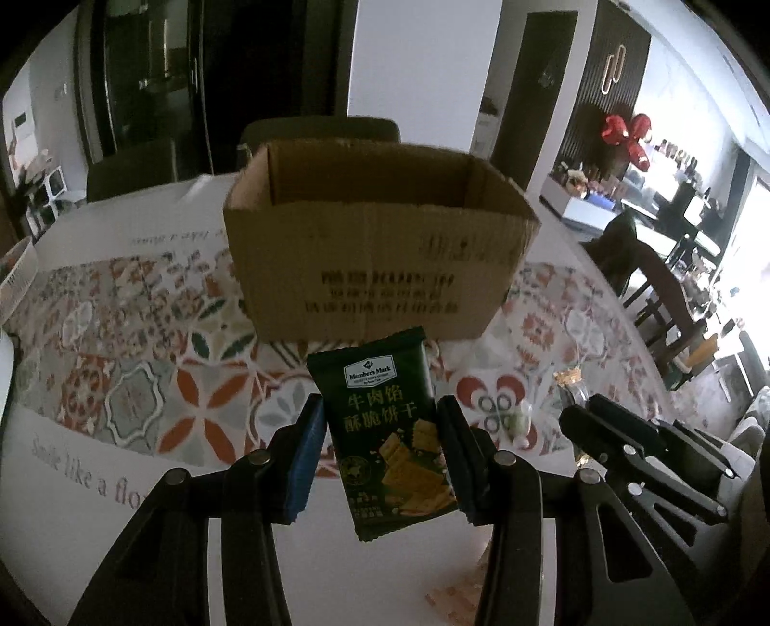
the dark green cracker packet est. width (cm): 4.2
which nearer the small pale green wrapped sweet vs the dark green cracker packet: dark green cracker packet
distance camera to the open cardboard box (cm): 20.6
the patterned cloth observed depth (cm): 22.7
